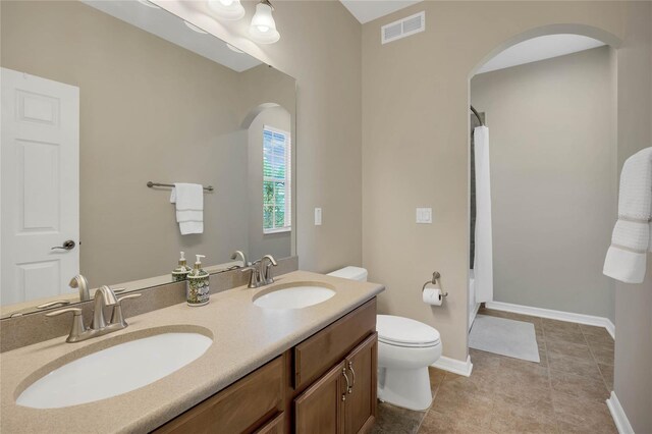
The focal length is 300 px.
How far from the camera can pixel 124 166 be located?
110 cm

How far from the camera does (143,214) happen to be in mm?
1155

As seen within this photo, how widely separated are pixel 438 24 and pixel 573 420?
8.96ft

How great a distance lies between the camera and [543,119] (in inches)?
128

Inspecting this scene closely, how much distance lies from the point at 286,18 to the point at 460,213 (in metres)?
1.74

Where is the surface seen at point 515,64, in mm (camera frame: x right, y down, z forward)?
(2124, -1703, 3359)

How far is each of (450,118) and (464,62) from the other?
399mm

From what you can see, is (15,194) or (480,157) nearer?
(15,194)

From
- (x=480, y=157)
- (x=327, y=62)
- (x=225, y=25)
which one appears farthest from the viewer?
(x=480, y=157)

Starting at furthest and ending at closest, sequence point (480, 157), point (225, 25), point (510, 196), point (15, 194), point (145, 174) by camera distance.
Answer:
point (510, 196), point (480, 157), point (225, 25), point (145, 174), point (15, 194)

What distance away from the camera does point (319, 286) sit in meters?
1.59

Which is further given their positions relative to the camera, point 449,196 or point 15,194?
point 449,196

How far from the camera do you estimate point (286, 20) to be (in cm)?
183

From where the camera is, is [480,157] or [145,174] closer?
[145,174]

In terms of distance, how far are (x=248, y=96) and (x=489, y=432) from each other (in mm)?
2231

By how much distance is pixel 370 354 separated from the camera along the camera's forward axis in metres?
1.45

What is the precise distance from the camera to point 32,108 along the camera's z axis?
873 millimetres

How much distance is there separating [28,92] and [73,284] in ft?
1.89

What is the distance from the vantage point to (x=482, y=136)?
2.65 metres

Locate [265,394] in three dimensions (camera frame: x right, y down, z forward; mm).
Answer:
(-173, 506, 855)

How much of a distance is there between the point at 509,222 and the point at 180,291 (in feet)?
11.6

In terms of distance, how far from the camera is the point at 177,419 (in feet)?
2.06

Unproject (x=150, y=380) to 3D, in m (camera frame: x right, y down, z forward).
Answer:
(-0.50, 0.46, 0.85)
